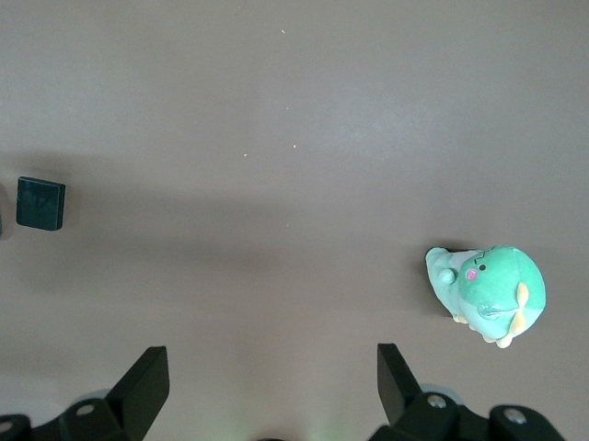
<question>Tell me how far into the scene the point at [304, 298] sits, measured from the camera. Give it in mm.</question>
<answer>640 mm</answer>
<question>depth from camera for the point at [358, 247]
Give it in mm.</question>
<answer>620 mm</answer>
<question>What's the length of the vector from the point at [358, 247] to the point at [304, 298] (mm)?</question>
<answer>133 mm</answer>
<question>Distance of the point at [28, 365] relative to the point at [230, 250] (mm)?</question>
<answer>467 mm</answer>
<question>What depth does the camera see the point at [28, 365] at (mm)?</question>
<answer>685 mm</answer>
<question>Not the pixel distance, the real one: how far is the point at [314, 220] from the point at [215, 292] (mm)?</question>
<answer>221 mm</answer>
